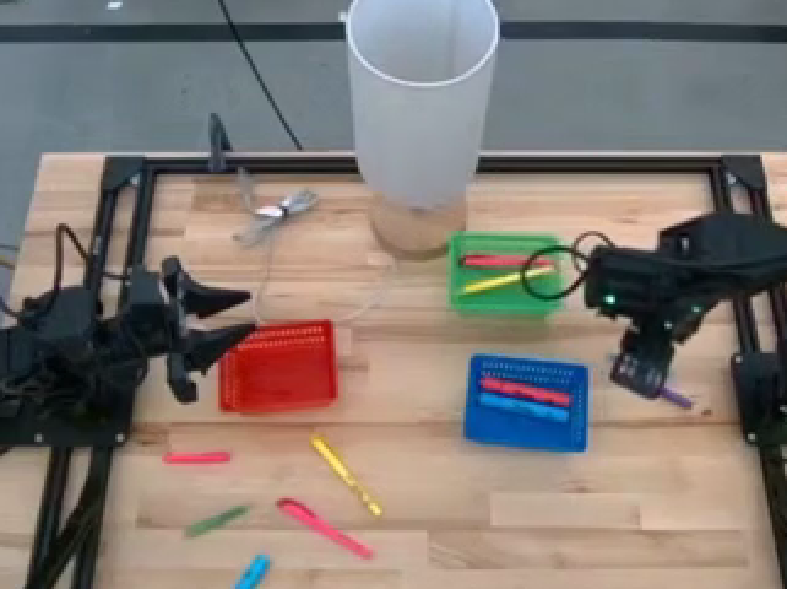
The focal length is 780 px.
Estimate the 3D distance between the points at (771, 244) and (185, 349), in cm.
60.1
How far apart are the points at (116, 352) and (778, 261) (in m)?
0.683
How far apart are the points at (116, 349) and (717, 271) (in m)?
0.630
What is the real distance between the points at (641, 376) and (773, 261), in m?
0.206
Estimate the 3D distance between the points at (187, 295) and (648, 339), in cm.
52.8
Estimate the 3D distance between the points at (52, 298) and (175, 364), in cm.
14.0
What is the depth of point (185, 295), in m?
0.913
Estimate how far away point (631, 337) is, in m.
0.880
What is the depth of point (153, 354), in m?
0.880
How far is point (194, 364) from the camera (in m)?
0.864
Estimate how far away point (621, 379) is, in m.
0.835
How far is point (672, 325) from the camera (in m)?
0.815
